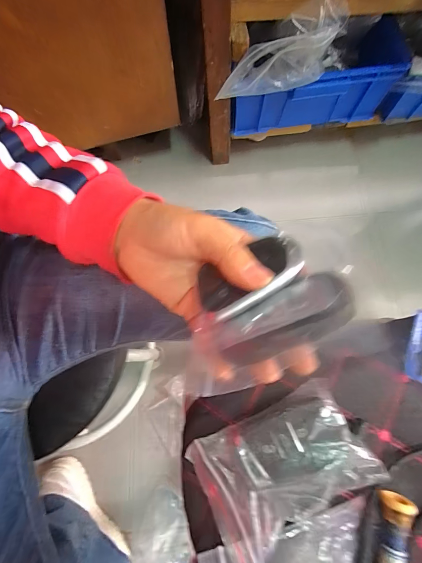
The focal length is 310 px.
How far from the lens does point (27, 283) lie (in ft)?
1.049

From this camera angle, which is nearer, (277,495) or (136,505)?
(277,495)

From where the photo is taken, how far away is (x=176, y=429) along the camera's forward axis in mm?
652

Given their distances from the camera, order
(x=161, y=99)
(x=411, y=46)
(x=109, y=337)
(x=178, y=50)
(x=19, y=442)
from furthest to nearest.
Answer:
(x=178, y=50) > (x=411, y=46) > (x=161, y=99) > (x=19, y=442) > (x=109, y=337)

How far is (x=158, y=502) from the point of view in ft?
2.080

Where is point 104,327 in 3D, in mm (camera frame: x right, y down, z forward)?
(-108, 43, 322)

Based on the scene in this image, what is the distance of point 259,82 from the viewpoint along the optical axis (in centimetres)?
48.9

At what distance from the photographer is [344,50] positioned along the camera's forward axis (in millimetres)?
576

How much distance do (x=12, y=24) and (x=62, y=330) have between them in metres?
0.402

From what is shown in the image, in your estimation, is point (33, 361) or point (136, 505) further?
point (136, 505)

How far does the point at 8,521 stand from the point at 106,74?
581mm

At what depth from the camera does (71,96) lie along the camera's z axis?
48.5 centimetres

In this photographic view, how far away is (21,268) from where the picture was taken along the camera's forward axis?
32.4 centimetres

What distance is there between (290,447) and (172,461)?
0.517 meters

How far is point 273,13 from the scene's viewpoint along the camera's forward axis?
1.446ft

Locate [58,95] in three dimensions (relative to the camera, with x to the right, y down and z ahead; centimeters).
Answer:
(-25.6, -31.5, 48.0)

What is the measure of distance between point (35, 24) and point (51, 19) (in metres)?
0.022

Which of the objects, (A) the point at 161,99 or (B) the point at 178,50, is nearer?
(A) the point at 161,99

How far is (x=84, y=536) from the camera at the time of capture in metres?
0.520

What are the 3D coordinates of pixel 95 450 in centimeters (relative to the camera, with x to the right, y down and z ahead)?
(-22.5, 32.1, 65.4)

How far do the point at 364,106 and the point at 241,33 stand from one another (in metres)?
0.332

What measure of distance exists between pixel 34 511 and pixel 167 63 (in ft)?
2.079

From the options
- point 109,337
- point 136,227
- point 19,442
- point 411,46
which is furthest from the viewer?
point 411,46
